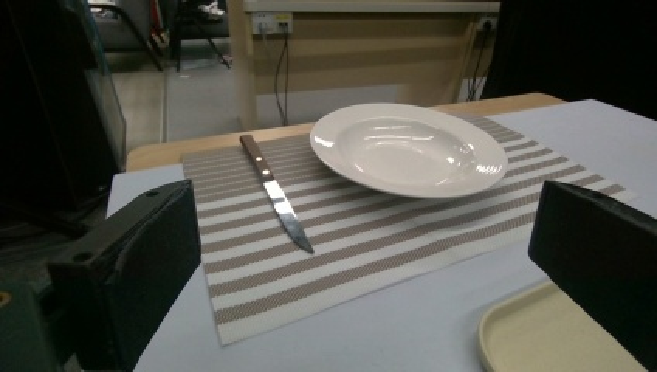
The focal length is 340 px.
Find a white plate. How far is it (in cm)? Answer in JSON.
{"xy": [405, 149], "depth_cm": 41.4}
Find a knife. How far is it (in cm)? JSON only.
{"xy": [285, 213], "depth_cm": 31.0}
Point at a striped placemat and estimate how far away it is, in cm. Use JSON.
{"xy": [386, 237], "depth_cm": 29.5}
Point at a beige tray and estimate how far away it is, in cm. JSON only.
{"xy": [540, 334], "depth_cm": 22.2}
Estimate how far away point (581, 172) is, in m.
0.408
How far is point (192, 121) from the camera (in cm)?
211.9
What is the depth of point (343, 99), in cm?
181.1
